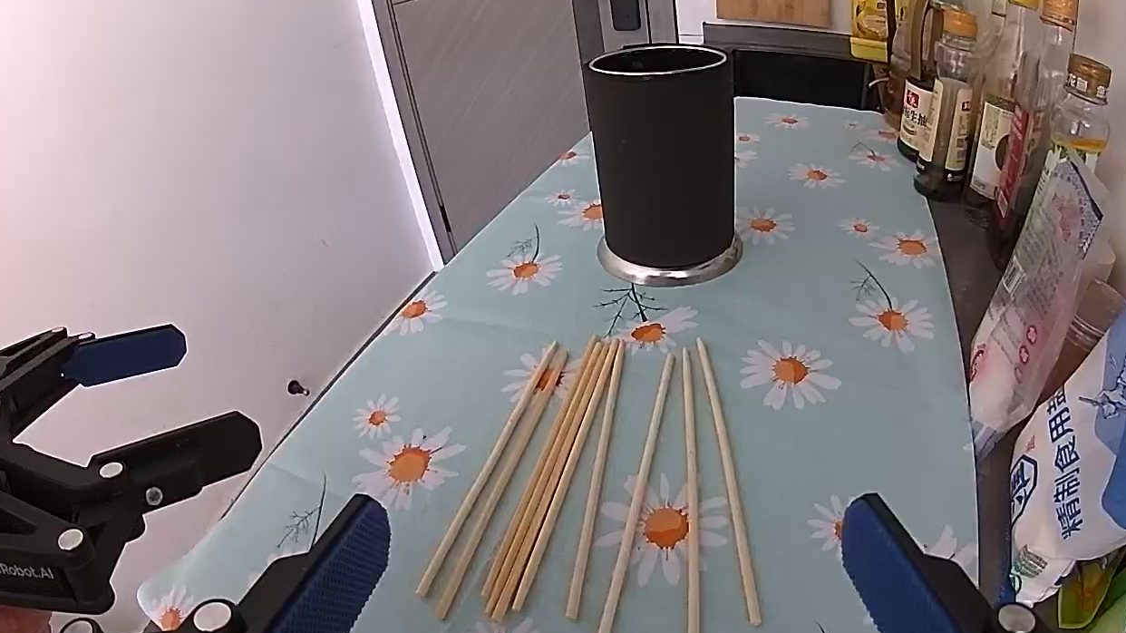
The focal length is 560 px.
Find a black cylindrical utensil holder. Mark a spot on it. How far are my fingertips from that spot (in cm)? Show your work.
Where the fingertips would meet: at (615, 501), depth ≈ 12.9 cm
Black cylindrical utensil holder: at (659, 103), depth ≈ 33.6 cm
Forward = object depth − fingertip depth = 33.6 − 12.9 = 20.7 cm
Right of the fingertips ≈ 3.0 cm
Down from the fingertips ≈ -19.4 cm
Total distance = √(forward² + right² + down²) = √(20.7² + 3.0² + (-19.4)²) = 28.5 cm
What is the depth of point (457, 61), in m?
1.430
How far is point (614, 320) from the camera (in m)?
0.396
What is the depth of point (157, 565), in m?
1.025
